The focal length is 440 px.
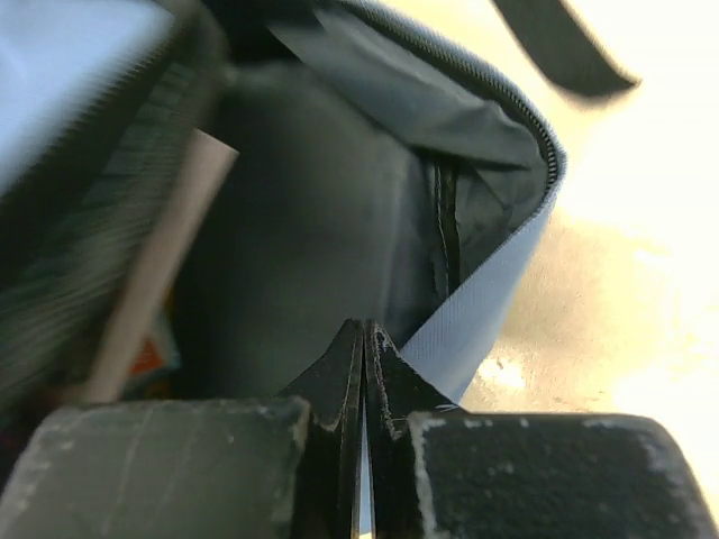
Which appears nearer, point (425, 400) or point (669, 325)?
point (425, 400)

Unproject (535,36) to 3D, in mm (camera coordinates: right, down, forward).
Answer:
(80, -115, 209)

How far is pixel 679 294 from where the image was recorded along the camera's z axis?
195mm

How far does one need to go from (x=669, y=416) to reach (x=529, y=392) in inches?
2.41

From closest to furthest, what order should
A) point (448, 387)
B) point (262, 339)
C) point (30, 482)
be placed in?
point (30, 482)
point (448, 387)
point (262, 339)

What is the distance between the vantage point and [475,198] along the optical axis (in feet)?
0.70

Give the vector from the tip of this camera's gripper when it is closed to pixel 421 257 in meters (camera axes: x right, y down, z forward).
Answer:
(0.028, -0.027, 0.068)

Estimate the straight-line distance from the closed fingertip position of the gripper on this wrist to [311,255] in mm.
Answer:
90

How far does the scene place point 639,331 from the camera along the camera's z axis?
0.20 metres

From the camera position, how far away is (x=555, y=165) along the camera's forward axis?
133 millimetres

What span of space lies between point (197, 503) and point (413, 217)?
0.629 feet

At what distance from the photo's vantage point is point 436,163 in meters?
0.22

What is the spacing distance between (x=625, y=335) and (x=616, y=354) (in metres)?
0.01

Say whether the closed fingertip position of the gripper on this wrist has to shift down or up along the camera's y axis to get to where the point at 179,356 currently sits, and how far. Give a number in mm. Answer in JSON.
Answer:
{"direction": "down", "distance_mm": 32}

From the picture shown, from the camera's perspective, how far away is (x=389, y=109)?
18.6cm

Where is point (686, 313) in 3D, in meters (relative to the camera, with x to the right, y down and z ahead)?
(0.142, 0.017, 0.195)

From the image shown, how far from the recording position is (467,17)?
0.720 feet

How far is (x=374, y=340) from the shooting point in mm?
120

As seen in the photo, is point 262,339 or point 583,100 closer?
point 583,100

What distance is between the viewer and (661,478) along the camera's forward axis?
0.100ft

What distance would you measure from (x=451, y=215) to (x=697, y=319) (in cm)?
11.9

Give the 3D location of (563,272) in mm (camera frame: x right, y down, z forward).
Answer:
(94, -2, 213)

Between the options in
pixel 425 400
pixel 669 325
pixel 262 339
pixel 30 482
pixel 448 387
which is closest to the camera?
pixel 30 482

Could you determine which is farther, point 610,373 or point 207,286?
point 207,286

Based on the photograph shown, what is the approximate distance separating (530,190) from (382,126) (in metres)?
0.08

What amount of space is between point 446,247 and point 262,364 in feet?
0.39

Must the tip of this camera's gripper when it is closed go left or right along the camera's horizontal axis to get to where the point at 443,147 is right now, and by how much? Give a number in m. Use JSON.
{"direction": "right", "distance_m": 0.032}
